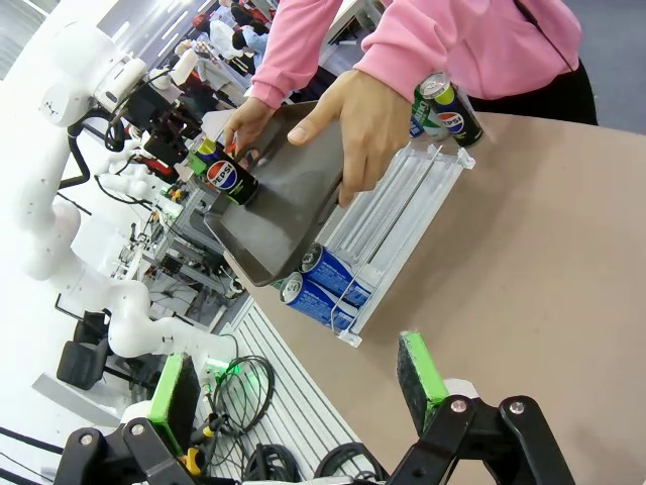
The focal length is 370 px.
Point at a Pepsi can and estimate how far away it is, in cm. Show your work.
Pixel: (321, 267)
Opposite edges: (326, 289), (345, 265)
Size in pixels = √((345 − 326)² + (289 − 265)²) = 31 px
Physical size ≈ 4.8 cm
Distance = focal length × physical size / size in pixels = 370 × 4.8 / 31 = 57.3 cm
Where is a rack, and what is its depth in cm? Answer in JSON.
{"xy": [375, 236], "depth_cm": 67.7}
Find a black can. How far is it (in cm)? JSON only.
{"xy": [456, 115], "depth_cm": 56.7}
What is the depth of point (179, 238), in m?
2.869
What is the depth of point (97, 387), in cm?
293.6
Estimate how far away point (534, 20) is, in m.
0.467
